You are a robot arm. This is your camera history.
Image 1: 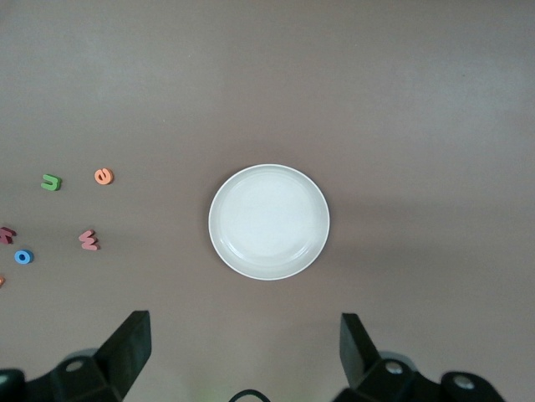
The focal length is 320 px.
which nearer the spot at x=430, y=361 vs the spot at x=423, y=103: The spot at x=423, y=103
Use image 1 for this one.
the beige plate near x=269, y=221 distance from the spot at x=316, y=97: 0.22 m
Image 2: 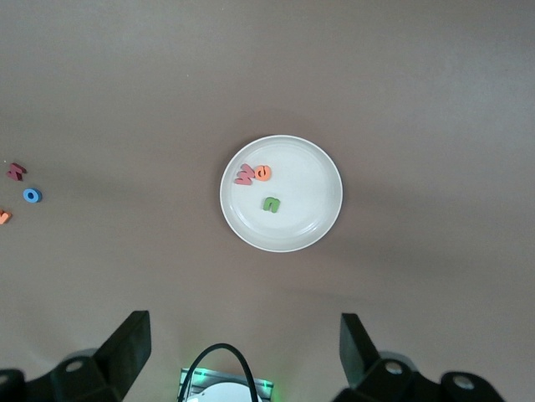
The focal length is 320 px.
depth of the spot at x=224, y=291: 0.61 m
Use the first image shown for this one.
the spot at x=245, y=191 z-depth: 0.53 m
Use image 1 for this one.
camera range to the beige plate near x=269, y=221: 0.55 m
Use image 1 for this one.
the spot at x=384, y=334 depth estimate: 0.61 m
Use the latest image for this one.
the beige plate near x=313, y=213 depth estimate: 0.55 m
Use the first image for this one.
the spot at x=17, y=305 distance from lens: 0.58 m
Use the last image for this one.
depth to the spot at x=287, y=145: 0.51 m
